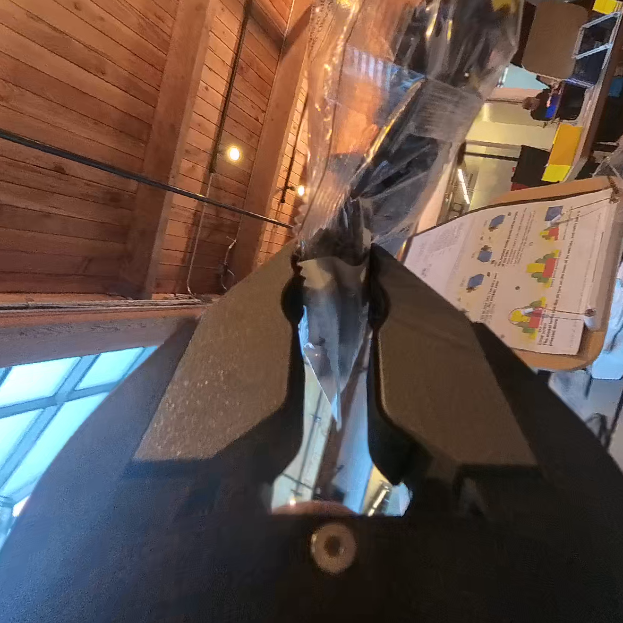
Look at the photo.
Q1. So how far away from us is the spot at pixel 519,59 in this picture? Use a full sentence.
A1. The distance between the lens and the spot at pixel 519,59 is 1.58m.

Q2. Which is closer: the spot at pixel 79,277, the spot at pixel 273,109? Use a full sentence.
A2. Measured from the camera, the closer of the spot at pixel 79,277 and the spot at pixel 273,109 is the spot at pixel 79,277.

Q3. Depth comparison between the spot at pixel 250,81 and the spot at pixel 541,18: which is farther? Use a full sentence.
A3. In this photo, of the spot at pixel 250,81 and the spot at pixel 541,18, the more distant one is the spot at pixel 250,81.

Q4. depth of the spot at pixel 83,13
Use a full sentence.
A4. The spot at pixel 83,13 lies at roughly 2.22m from the camera.

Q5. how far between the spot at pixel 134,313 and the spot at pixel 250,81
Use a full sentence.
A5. The distance from the spot at pixel 134,313 to the spot at pixel 250,81 is 2.43m.

